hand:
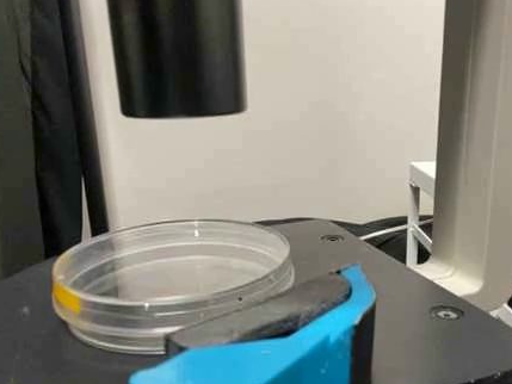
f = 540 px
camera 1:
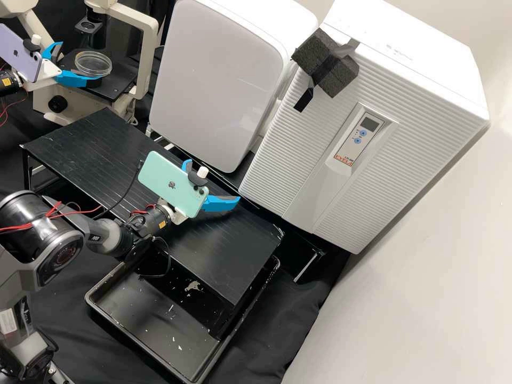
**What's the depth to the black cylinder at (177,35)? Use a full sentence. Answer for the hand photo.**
The black cylinder at (177,35) sits 17.6 centimeters from the camera.

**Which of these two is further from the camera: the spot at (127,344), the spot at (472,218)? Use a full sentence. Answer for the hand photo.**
Checking the spot at (127,344) against the spot at (472,218), the farther from the camera turns out to be the spot at (472,218).

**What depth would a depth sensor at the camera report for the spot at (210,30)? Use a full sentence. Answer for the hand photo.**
Looking through the camera, the spot at (210,30) is about 17.8 centimeters away.

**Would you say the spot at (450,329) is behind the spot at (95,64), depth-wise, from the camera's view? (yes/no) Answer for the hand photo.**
No

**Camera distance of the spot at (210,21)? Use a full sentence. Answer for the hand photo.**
The photo places the spot at (210,21) at a depth of 17.8 centimeters.

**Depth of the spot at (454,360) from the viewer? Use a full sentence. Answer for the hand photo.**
The camera depth at the spot at (454,360) is 16.3 centimeters.

